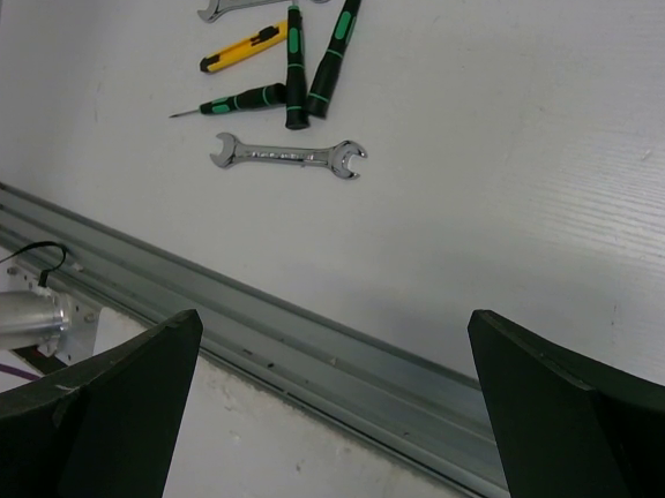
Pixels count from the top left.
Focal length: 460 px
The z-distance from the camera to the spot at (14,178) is 61.5 centimetres.
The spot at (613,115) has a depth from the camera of 25.4 centimetres.
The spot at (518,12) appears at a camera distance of 28.0 centimetres.
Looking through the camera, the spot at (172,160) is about 44.7 centimetres away.
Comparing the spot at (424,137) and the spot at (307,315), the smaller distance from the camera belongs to the spot at (424,137).
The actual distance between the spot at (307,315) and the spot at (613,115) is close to 24.9 centimetres.
